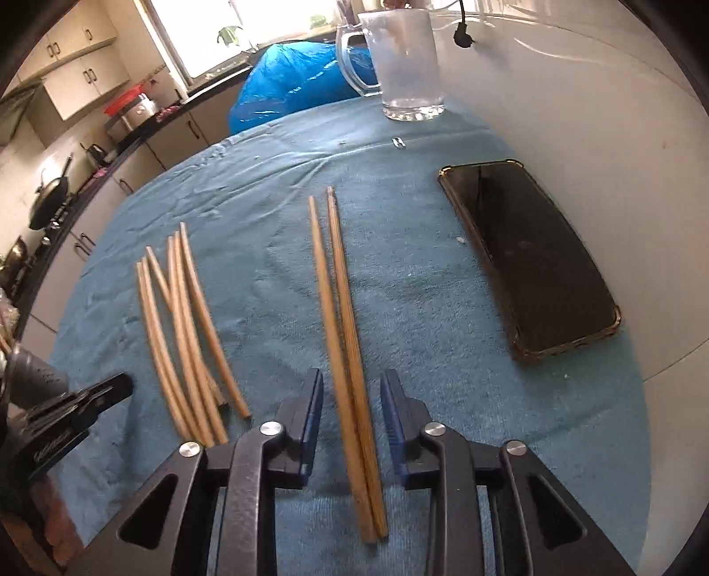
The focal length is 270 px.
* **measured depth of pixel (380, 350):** 13.9cm.
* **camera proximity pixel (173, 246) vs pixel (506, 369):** Pixel (506, 369).
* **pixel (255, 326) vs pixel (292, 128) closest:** Pixel (255, 326).
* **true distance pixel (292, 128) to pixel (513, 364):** 38.9cm.
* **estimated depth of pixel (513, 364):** 11.7cm.
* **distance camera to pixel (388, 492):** 10.2cm.
